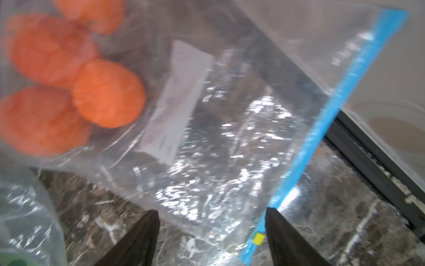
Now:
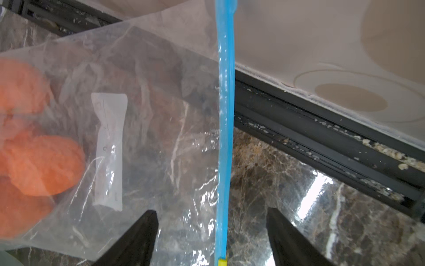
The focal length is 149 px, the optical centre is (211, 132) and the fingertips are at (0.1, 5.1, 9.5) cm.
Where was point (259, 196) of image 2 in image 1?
[308, 190]
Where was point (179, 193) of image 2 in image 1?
[235, 167]
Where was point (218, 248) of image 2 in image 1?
[259, 223]
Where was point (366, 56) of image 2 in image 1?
out of view
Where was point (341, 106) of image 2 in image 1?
[381, 139]
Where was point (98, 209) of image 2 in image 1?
[139, 157]
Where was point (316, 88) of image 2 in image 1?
[373, 118]
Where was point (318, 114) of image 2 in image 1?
[360, 139]
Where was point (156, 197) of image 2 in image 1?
[210, 163]
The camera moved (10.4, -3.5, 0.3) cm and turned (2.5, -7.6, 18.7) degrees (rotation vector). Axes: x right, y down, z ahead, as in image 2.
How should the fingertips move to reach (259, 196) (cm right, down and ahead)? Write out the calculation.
Same point in image 1: (308, 190)
Lens distortion: small
Corrected for the turn = (308, 190) rotated by (-2.5, 7.6, -18.7) degrees = (358, 162)
Parallax in x = 358 − 259 = 99 px
Pixels from centre = 358 − 211 = 147 px
Depth = (focal length × move right − pixels from centre × move ahead) ÷ parallax = (149 × 10.4 − 147 × 0.3) ÷ 99 = (1549.6 − 44.1) ÷ 99 = 1505.5 ÷ 99 = 15.2 cm
Right of the camera ≈ 4.9 cm
Down from the camera ≈ 6.2 cm
Offset = (right, down, depth) − fingertips = (4.9, 6.2, 15.2) − (0.1, 5.1, 9.5) = (4.8, 1.1, 5.7) cm
Between the fingers? no
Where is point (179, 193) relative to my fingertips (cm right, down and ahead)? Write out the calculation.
Same point in image 1: (235, 167)
Lens distortion: small
Corrected for the turn = (235, 167) rotated by (-2.5, 7.6, -18.7) degrees = (268, 162)
Parallax in x = 268 − 179 = 89 px
Pixels from centre = 268 − 211 = 57 px
Depth = (focal length × move right − pixels from centre × move ahead) ÷ parallax = (149 × 10.4 − 57 × 0.3) ÷ 89 = (1549.6 − 17.1) ÷ 89 = 1532.5 ÷ 89 = 17.2 cm
Right of the camera ≈ -3.7 cm
Down from the camera ≈ 6.7 cm
Offset = (right, down, depth) − fingertips = (-3.7, 6.7, 17.2) − (0.1, 5.1, 9.5) = (-3.8, 1.6, 7.7) cm
Between the fingers? no
